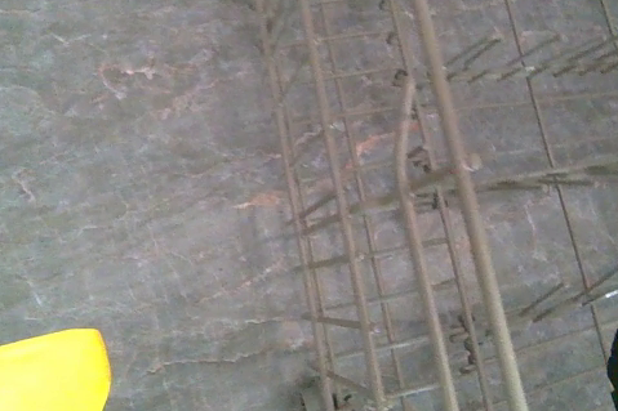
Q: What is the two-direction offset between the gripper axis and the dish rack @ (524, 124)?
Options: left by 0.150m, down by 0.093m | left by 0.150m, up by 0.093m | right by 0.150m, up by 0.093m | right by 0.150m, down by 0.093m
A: right by 0.150m, down by 0.093m
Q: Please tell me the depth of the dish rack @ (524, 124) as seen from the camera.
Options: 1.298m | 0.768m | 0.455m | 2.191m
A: 0.455m
